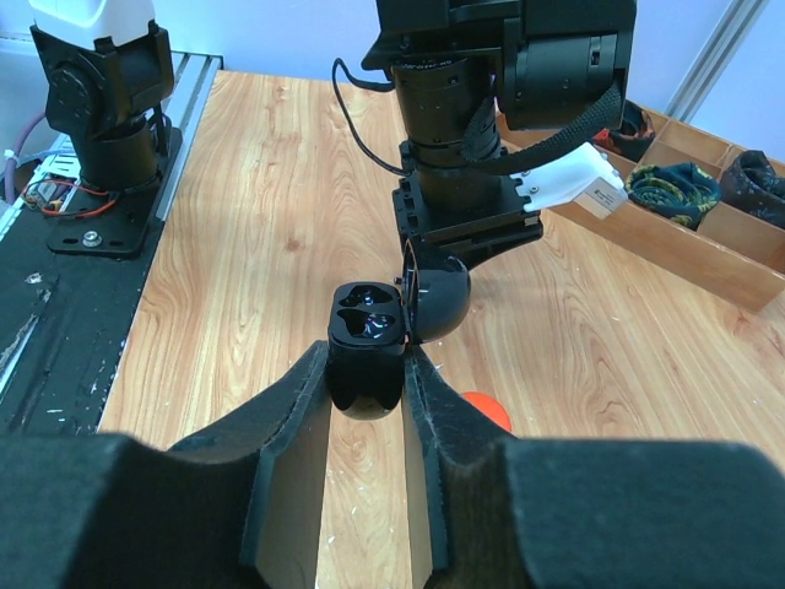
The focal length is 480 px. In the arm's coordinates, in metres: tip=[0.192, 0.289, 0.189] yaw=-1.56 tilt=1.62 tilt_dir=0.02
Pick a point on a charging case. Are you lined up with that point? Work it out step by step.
Charging case: pixel (369, 369)
Where the gripper would land if it went straight down: (368, 354)
Offset right in the picture ≈ -0.002 m
Offset up in the picture ≈ -0.019 m
Picture right, in the arm's axes = (cos(yaw), sin(yaw)) = (cos(-1.56), sin(-1.56)) = (0.011, -1.000)
Picture up, in the arm's axes = (-sin(yaw), cos(yaw)) = (1.000, 0.011)
Move = offset right × picture right + offset up × picture up = -0.002 × (0.011, -1.000) + (-0.019) × (1.000, 0.011) = (-0.019, 0.002) m
Target = tip + move = (0.192, 0.289) + (-0.019, 0.002) = (0.173, 0.291) m
Distance to move = √((-0.019)² + 0.002²) = 0.019 m
Lined up (within 0.02 m)? 0.019 < 0.02, so yes
